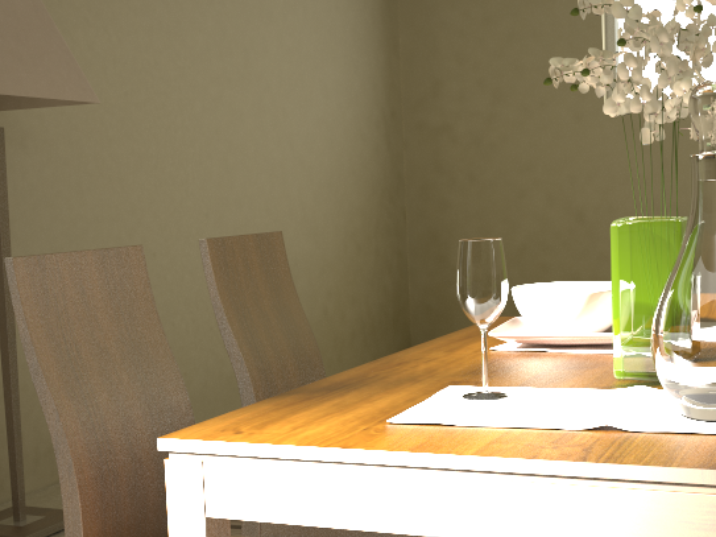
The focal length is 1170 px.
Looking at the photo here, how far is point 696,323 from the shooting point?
1.42m

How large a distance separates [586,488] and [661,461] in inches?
3.5

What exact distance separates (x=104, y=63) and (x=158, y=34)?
44 centimetres

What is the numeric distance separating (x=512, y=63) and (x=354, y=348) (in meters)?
2.10

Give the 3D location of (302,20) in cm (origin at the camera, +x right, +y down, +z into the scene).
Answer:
(-31, -138, 658)

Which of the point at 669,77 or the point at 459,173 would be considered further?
the point at 459,173

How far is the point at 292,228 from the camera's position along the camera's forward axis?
644 centimetres

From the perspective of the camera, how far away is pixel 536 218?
7.52 meters

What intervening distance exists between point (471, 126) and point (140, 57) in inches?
118

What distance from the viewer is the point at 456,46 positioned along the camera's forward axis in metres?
7.67

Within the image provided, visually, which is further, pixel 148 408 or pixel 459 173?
pixel 459 173

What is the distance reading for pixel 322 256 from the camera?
677 centimetres

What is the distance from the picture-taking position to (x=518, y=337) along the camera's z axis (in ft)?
7.09

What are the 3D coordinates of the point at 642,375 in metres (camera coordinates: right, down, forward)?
(0.44, 0.17, 1.80)

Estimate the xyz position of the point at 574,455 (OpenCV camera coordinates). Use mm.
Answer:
(247, 214, 1323)

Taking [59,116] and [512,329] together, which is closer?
[512,329]

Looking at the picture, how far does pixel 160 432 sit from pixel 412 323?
590cm

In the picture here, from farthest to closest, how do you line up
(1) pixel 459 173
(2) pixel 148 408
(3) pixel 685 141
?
(1) pixel 459 173, (3) pixel 685 141, (2) pixel 148 408

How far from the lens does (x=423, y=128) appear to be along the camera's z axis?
7803 mm

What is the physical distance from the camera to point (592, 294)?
2144 mm

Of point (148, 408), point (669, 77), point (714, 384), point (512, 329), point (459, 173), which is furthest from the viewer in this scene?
point (459, 173)

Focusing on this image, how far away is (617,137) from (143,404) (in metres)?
5.66

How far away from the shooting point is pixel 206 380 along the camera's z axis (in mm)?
5643
